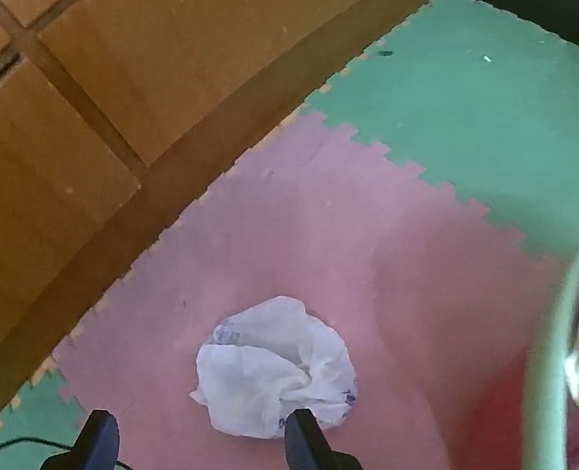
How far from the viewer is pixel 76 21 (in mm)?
291

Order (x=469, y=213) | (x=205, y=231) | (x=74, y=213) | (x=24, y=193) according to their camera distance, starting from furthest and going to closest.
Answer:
(x=205, y=231), (x=469, y=213), (x=74, y=213), (x=24, y=193)

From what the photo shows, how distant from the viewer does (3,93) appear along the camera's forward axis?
272 mm

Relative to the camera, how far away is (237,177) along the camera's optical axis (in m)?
0.57

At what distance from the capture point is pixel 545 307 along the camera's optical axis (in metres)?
0.39

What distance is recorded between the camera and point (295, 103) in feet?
2.03

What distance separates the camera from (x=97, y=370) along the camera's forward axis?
1.518ft

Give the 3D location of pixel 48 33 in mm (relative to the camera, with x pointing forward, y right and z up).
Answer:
(277, -193, 191)

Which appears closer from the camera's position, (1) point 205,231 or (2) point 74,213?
(2) point 74,213

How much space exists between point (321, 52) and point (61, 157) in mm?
423

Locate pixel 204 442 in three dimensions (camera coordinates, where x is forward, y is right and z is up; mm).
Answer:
(388, -87, -224)

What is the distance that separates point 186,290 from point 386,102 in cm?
40.8

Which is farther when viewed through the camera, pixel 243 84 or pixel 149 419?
pixel 243 84

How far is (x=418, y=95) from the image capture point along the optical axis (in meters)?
0.58

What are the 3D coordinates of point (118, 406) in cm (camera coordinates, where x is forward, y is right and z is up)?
(43.0, -20.7, -20.9)

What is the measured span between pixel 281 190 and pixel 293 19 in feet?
0.78

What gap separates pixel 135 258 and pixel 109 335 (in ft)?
0.38

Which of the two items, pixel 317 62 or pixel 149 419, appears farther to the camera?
pixel 317 62

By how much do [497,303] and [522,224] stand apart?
115mm

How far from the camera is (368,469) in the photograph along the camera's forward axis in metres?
0.34

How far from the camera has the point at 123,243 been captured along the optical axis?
0.51 metres

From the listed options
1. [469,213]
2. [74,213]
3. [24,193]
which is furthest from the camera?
[469,213]

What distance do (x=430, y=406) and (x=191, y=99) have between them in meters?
0.41
